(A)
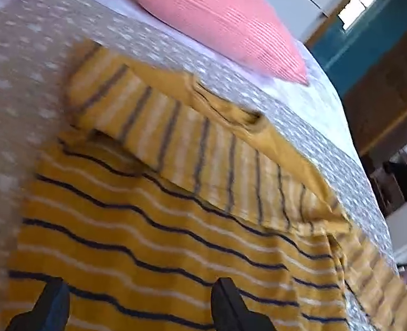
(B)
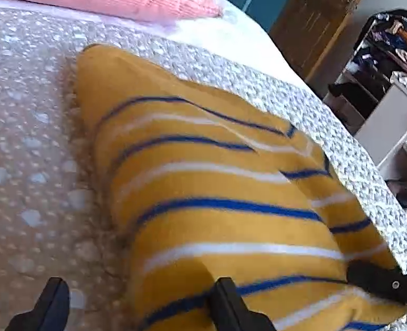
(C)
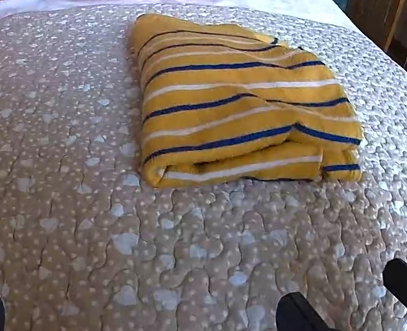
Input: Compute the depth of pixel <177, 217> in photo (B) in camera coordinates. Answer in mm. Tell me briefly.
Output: Roughly 139 mm.
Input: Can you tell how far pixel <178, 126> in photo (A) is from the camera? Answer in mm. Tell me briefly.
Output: About 352 mm.
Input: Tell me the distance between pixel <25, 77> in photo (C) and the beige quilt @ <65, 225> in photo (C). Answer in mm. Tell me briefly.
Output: approx 243 mm
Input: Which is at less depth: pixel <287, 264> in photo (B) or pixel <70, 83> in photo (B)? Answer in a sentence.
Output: Pretty sure it's pixel <287, 264> in photo (B).
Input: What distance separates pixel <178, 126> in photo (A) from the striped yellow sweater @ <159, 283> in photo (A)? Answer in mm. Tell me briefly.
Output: Looks like 183 mm.
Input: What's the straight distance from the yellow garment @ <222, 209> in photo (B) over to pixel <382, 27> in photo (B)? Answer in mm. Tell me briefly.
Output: Somewhere around 2388 mm.
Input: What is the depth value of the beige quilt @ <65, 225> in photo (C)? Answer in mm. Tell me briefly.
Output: Somewhere near 209 mm.
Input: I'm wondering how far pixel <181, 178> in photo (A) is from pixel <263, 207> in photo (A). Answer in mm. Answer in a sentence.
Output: The distance is about 106 mm.
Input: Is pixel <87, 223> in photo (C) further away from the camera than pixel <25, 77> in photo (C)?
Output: no
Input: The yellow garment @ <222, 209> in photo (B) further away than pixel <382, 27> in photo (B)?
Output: no
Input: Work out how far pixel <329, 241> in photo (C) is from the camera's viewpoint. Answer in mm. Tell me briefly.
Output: 236 mm from the camera.
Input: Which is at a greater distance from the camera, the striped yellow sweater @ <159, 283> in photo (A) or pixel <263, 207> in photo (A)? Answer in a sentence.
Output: That's pixel <263, 207> in photo (A).
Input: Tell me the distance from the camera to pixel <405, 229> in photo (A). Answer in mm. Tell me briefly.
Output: Approximately 1663 mm.
